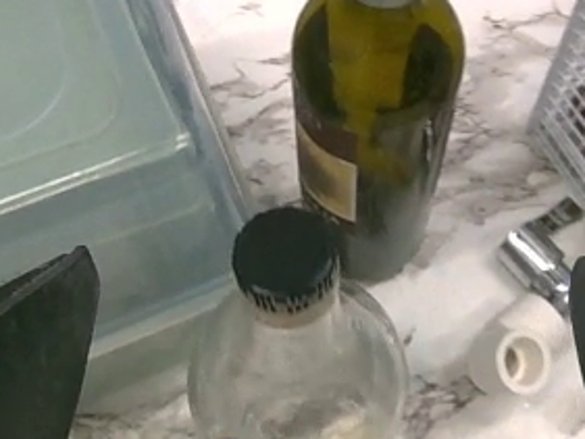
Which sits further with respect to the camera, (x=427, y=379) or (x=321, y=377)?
(x=427, y=379)

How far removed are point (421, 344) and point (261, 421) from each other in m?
0.200

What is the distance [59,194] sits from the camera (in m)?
0.296

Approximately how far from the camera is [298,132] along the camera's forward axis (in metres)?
0.376

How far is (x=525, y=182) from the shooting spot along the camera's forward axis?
51.3 cm

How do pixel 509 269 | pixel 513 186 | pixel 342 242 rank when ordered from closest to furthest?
pixel 342 242, pixel 509 269, pixel 513 186

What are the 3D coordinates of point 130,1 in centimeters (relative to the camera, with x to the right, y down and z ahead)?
(-6.3, -8.6, 32.1)

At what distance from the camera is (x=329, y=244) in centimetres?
22.1

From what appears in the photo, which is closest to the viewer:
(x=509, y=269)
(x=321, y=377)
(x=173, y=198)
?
(x=321, y=377)

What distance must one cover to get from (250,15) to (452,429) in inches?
12.43

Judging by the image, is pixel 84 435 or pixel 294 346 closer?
pixel 294 346

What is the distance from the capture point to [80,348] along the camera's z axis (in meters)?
0.147

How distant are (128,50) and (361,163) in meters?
0.111

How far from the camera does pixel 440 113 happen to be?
1.125 ft

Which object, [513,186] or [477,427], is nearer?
[477,427]

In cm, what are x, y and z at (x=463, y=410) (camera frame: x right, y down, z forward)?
(9.5, 10.6, 45.3)

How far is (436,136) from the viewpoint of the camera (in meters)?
0.359

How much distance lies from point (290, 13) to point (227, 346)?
0.349 metres

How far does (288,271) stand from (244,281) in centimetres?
1.2

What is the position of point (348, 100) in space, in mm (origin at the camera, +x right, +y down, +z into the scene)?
(23, -48, 327)

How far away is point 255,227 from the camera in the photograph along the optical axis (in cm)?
22.5

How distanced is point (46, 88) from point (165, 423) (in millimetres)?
225

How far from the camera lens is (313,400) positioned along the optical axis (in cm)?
28.5
